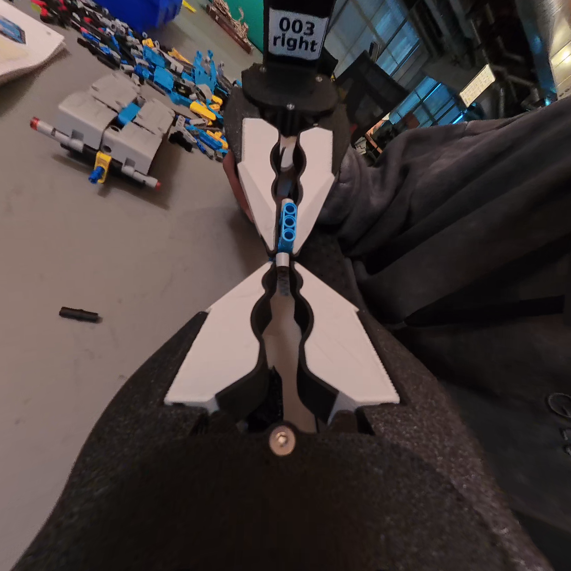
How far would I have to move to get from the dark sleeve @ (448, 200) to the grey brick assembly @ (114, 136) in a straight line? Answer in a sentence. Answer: distance from the dark sleeve @ (448, 200) to the grey brick assembly @ (114, 136) is roughly 0.365 metres
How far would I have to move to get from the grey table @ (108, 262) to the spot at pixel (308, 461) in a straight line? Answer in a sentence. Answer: distance from the grey table @ (108, 262) to the spot at pixel (308, 461) is roughly 0.172 metres
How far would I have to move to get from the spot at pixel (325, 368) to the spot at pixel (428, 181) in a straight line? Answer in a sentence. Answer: distance from the spot at pixel (325, 368) to the spot at pixel (428, 181) is roughly 0.363 metres
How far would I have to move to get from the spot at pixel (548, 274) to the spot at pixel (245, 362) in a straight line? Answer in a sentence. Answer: distance from the spot at pixel (548, 274) to the spot at pixel (245, 362) is roughly 0.291 metres
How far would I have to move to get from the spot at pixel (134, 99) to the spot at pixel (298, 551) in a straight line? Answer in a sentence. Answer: distance from the spot at pixel (134, 99) to the spot at pixel (298, 551) is roughly 0.313 metres
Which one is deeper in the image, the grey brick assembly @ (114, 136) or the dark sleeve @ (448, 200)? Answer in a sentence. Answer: Ranking the dark sleeve @ (448, 200) and the grey brick assembly @ (114, 136) by depth, the farther comes out as the dark sleeve.
